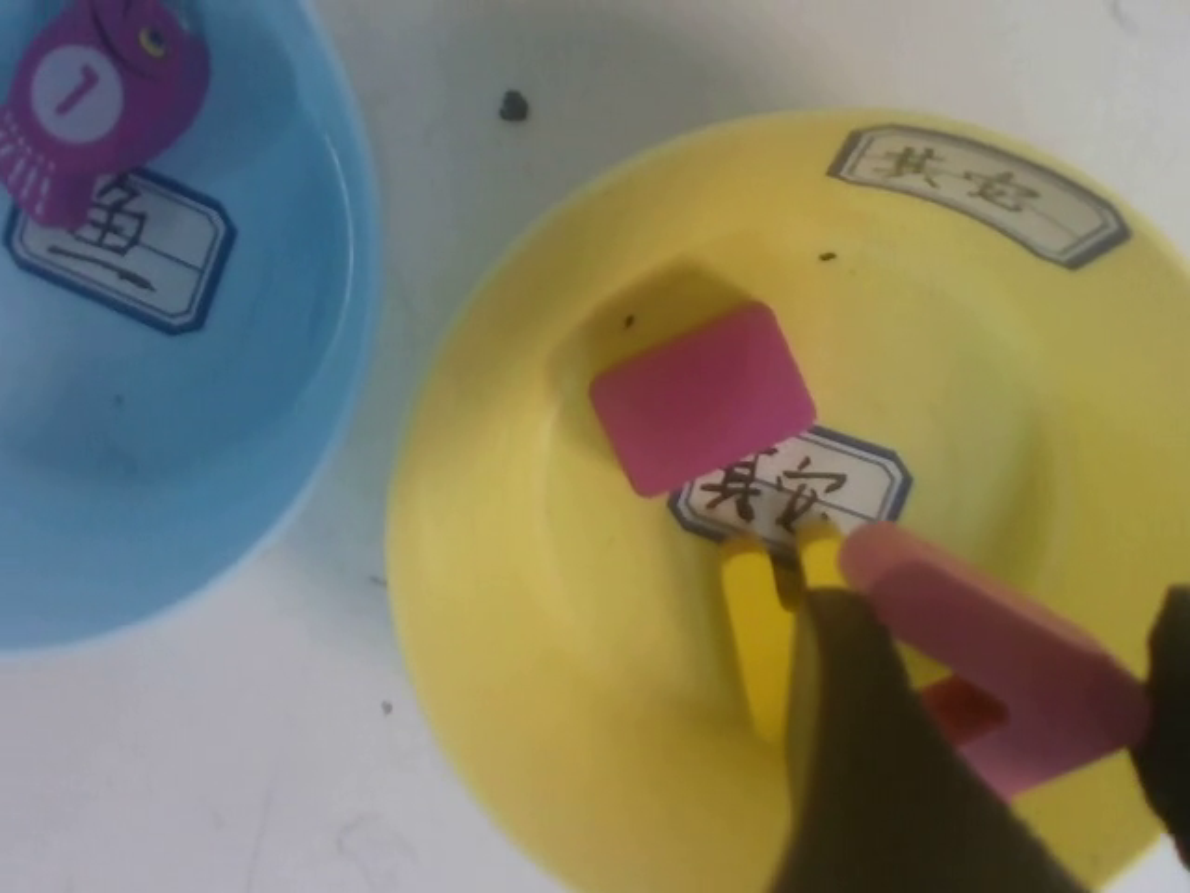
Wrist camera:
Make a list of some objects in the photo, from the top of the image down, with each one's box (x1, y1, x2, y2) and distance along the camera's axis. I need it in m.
- purple toy fish: [0, 0, 210, 229], 0.180 m
- blue plate: [0, 0, 381, 649], 0.200 m
- yellow plate: [389, 112, 1190, 893], 0.186 m
- yellow plastic piece: [721, 540, 794, 744], 0.187 m

